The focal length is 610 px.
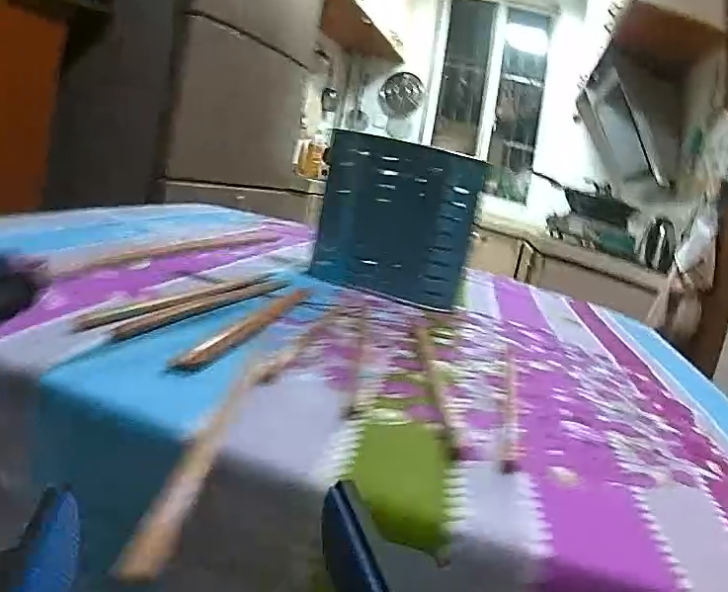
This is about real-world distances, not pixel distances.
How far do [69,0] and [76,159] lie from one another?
357mm

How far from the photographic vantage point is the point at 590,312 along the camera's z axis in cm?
82.1

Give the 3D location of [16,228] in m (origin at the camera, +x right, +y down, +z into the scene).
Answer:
(-0.327, -0.071, 0.510)

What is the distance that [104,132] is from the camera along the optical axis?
45.60 inches

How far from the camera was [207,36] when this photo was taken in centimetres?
112.7

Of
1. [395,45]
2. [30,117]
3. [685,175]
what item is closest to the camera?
[30,117]

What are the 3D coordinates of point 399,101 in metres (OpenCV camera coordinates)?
(0.272, -1.235, 3.762)

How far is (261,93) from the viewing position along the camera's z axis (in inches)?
54.17

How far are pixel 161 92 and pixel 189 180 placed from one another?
19.2 centimetres

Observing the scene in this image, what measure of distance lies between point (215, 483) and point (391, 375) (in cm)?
15.0

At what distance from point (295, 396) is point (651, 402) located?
1.003 feet

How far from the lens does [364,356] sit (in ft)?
1.193

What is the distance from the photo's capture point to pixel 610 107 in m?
2.679

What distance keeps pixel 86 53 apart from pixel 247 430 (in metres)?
1.228

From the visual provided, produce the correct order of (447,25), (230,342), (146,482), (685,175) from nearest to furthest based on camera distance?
(146,482) < (230,342) < (685,175) < (447,25)

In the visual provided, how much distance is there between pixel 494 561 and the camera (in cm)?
19.0

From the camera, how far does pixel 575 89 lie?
3.577m

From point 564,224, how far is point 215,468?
7.918ft

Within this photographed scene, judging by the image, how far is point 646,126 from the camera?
2276 mm

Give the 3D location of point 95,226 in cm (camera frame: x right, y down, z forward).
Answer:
(-28.4, -7.9, 60.2)

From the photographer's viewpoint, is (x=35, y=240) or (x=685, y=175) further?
(x=685, y=175)

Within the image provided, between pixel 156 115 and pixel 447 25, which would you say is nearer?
pixel 156 115

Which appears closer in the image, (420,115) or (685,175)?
(685,175)
